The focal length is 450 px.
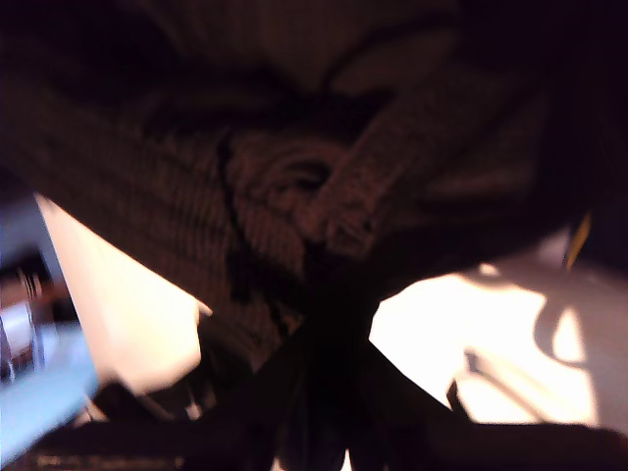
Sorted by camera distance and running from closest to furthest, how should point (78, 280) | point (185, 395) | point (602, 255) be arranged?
point (602, 255) < point (185, 395) < point (78, 280)

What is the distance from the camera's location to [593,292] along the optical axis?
0.646 feet

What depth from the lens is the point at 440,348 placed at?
0.859ft

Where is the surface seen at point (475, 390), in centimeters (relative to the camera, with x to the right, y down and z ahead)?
(9.0, 8.9, 25.9)

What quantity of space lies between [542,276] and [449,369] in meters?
0.086

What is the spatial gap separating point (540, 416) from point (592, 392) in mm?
35

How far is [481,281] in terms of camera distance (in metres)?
0.227

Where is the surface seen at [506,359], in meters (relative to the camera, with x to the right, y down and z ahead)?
(0.099, 0.066, 0.237)

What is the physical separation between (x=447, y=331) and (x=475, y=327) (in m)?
0.017

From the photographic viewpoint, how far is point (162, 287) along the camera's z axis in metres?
0.416

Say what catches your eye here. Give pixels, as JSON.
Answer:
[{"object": "waistband", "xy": [295, 187]}]

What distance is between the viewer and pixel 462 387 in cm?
26.4

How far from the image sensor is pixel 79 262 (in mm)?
519

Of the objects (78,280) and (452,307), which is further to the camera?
(78,280)

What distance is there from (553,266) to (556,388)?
0.229ft

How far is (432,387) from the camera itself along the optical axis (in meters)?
0.279

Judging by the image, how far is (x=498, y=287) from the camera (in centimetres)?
22.3

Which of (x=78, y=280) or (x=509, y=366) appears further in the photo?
(x=78, y=280)
